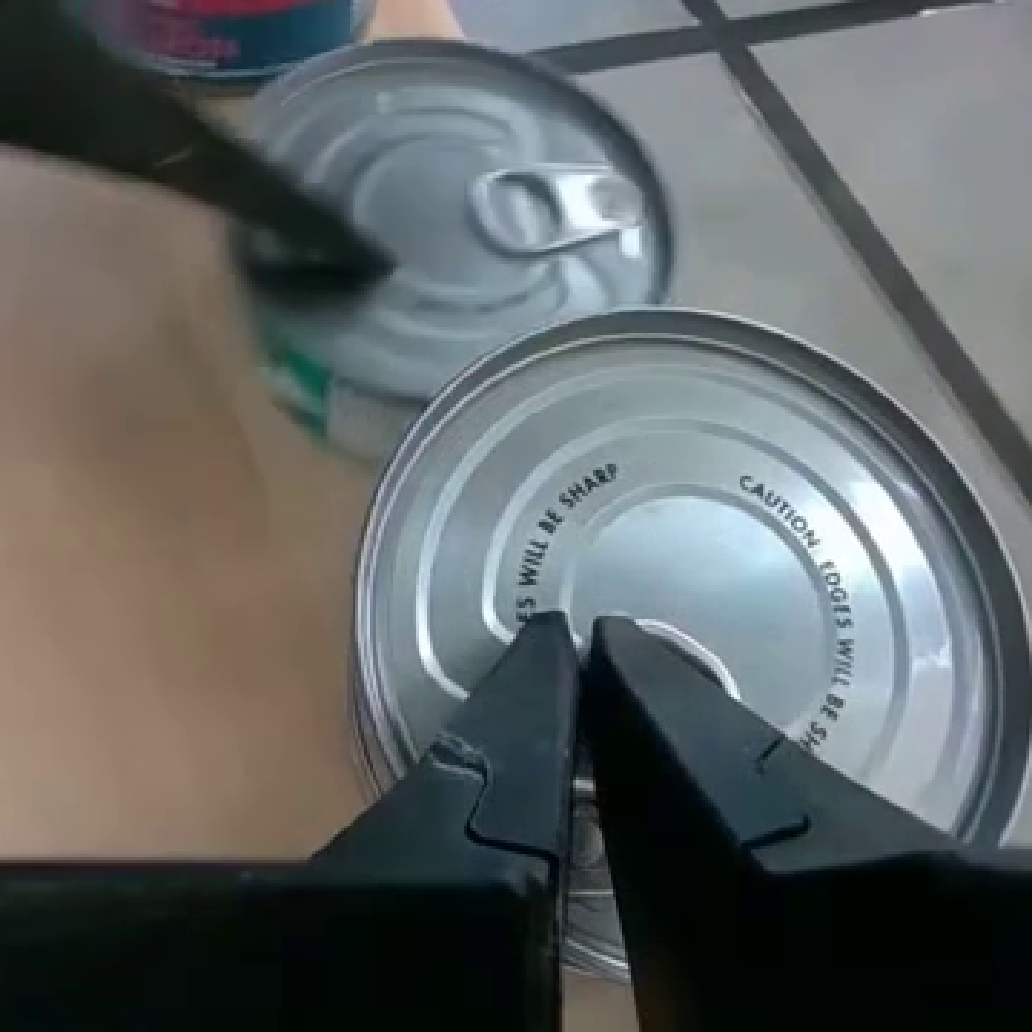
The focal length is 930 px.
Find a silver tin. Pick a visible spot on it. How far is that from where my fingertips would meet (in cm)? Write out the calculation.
Where the fingertips would meet: at (598, 677), depth ~ 10.9 cm
Silver tin: at (698, 614), depth ~ 11.8 cm
Ahead = object depth - fingertip depth = 11.8 - 10.9 = 0.9 cm
Right of the fingertips ~ 1.3 cm
Down from the fingertips ~ -0.6 cm
Total distance = sqrt(ahead**2 + right**2 + down**2) = sqrt(0.9**2 + 1.3**2 + (-0.6)**2) = 1.7 cm
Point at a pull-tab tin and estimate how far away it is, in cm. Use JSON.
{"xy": [457, 213], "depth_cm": 17.2}
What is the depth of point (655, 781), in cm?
7.5
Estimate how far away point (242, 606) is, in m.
0.166
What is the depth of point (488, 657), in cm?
11.3
